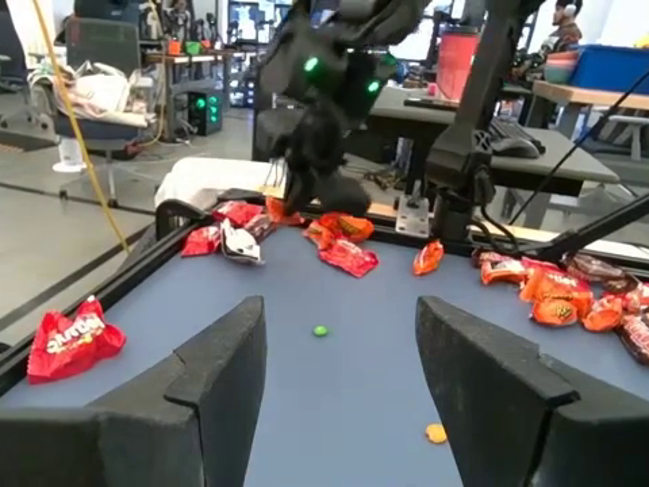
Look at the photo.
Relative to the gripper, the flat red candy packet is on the left.
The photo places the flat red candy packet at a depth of 0.374m.
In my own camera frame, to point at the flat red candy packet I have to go down.
